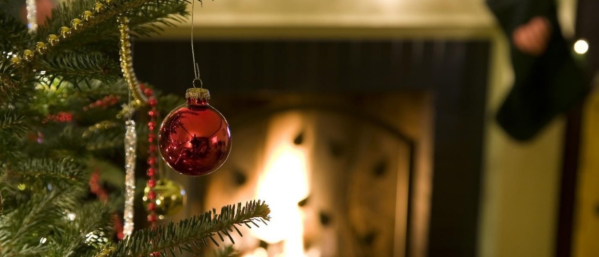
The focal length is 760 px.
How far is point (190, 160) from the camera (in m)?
0.618
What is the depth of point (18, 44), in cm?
65.0
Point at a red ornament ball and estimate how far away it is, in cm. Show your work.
Position in the image: (194, 136)
Opposite edges: (192, 175), (197, 88)
Size in the image = √((197 - 192)² + (175 - 88)²) = 87 px
Actual size ≈ 7.1 cm
Depth = focal length · actual size / size in the image = 760 · 7.1 / 87 = 62.0 cm
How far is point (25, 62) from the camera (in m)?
0.624
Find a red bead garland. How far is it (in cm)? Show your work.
Position in the image: (151, 153)
Opposite edges: (149, 87), (152, 225)
Size in the image = √((152 - 149)² + (225 - 87)²) = 138 px
Actual size ≈ 13.8 cm
Depth = focal length · actual size / size in the image = 760 · 13.8 / 138 = 76.0 cm
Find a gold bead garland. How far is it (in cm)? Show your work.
Position in the image: (128, 64)
Opposite edges: (119, 17), (138, 106)
Size in the image = √((138 - 119)² + (106 - 17)²) = 91 px
Actual size ≈ 7.8 cm
Depth = focal length · actual size / size in the image = 760 · 7.8 / 91 = 65.1 cm
